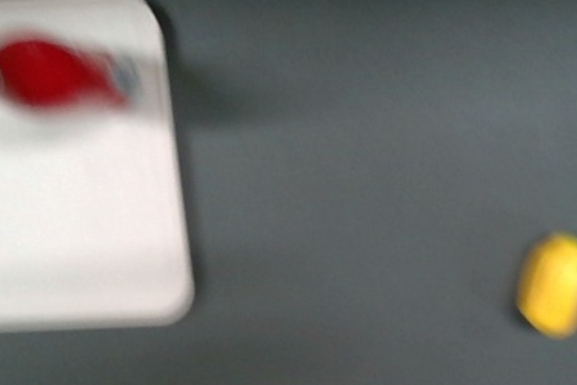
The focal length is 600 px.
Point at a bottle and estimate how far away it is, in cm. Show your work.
Pixel: (40, 74)
Endpoints: (27, 37), (27, 107)
Apparent size = 107 - 37 = 70 px
True size ≈ 3.9 cm
Distance from the camera = focal length · true size / apparent size = 600 · 3.9 / 70 = 33.4 cm
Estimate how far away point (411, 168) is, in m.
0.49
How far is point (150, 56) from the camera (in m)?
0.46
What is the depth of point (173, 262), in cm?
50.3
